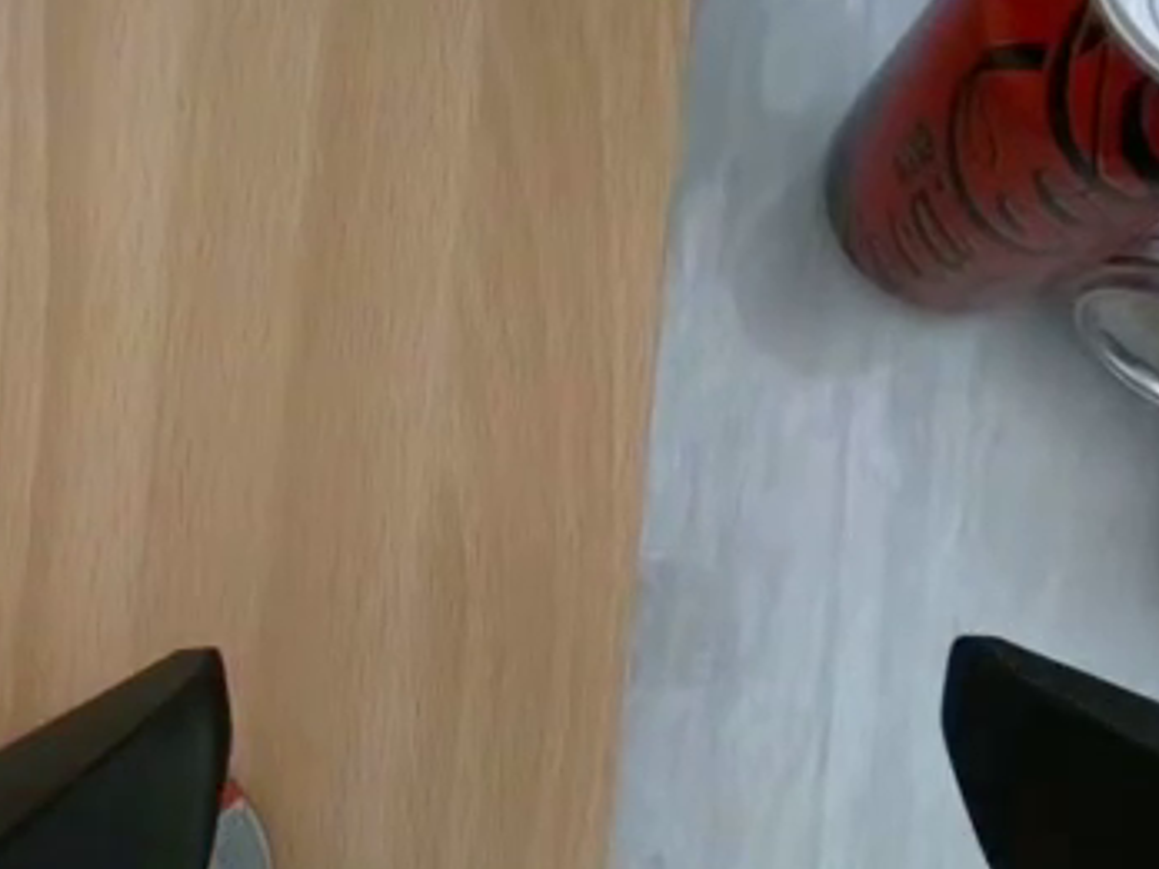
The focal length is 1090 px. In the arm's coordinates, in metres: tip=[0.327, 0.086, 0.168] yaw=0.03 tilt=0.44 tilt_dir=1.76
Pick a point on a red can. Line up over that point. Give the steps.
Red can: at (1130, 64)
Spot straight below the gripper: (573, 655)
Gap right in the image ~ 0.083 m
Gap up in the image ~ 0.091 m
Image right, in the arm's axes = (cos(yaw), sin(yaw)) = (cos(0.03), sin(0.03)) = (1.000, 0.030)
Image up, in the arm's axes = (-sin(yaw), cos(yaw)) = (-0.030, 1.000)
Move = gap right * image right + gap up * image up = 0.083 * (1.000, 0.030) + 0.091 * (-0.030, 1.000) = (0.080, 0.093) m
New position = tip + move = (0.327, 0.086) + (0.080, 0.093) = (0.407, 0.179) m
Length of the move = sqrt(0.080**2 + 0.093**2) = 0.123 m
Lined up already (within 0.02 m)? 0.123 >= 0.02, so no
